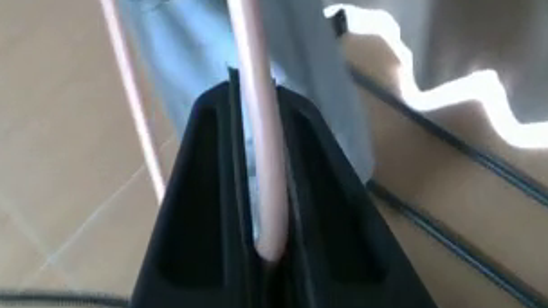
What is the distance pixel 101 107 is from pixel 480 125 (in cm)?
77.2

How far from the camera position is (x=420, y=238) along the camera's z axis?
101.9 centimetres

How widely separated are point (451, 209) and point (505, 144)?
15.0 centimetres

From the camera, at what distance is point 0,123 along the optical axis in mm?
1316

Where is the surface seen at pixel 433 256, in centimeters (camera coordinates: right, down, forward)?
(25.9, 16.8, 100.5)

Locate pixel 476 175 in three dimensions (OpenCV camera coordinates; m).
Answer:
(0.343, 0.036, 1.046)

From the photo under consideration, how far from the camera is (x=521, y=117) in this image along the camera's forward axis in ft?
3.499

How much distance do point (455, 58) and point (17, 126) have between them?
94.8 cm

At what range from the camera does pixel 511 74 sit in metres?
1.019

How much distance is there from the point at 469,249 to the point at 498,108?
26.1 cm

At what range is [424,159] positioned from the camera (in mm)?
1070

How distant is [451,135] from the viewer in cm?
107.8

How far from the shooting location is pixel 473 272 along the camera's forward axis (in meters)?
0.986

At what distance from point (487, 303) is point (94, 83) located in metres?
0.903

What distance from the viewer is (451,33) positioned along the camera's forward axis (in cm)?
100.7

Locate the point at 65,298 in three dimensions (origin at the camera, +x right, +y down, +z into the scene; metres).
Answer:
(-0.407, 0.282, 1.120)

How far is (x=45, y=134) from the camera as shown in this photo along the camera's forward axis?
1.276 meters
